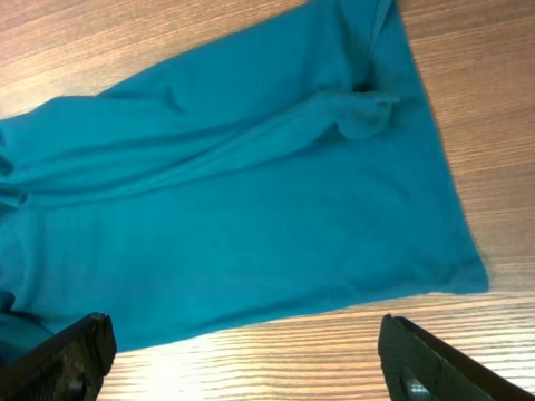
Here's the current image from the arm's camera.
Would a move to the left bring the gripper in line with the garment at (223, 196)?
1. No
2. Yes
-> 2.
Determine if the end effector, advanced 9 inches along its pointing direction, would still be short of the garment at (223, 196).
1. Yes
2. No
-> 1.
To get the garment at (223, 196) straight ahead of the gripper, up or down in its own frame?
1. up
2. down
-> 2.
